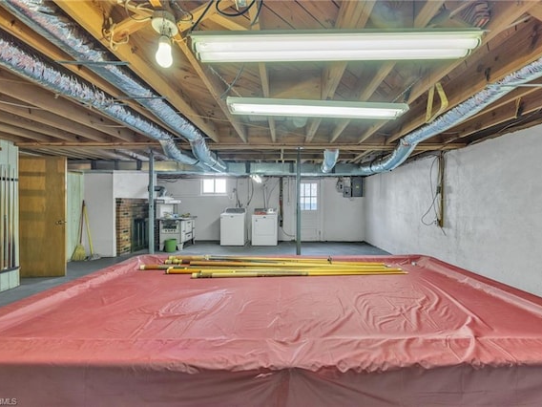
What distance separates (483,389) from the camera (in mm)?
901

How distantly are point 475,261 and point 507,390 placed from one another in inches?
119

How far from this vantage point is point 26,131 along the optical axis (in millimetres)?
3433

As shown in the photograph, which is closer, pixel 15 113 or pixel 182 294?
pixel 182 294

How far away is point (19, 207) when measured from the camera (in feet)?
14.4

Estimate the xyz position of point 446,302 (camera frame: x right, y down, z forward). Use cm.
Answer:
(101, 57, 145)

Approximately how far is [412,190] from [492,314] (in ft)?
13.1

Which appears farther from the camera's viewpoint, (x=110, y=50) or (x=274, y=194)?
(x=274, y=194)

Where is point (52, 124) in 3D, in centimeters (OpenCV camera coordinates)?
(-236, -85, 292)

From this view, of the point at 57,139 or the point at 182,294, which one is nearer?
the point at 182,294

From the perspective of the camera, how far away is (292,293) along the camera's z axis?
1.64 metres

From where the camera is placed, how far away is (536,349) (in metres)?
0.95

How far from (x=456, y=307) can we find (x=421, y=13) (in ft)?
5.07

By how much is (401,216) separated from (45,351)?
560 centimetres

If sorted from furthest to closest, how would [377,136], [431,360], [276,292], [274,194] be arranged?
[274,194] > [377,136] > [276,292] > [431,360]

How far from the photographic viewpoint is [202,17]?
4.00 feet

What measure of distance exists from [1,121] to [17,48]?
75.9 inches

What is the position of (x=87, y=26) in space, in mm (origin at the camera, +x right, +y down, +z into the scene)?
(-896, -867, 1316)

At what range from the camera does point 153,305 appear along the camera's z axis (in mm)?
1471

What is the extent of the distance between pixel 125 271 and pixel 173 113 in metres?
1.43

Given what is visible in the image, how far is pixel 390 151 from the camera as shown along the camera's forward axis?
425 cm

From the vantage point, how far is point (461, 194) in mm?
3592

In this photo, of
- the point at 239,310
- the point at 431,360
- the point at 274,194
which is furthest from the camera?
the point at 274,194
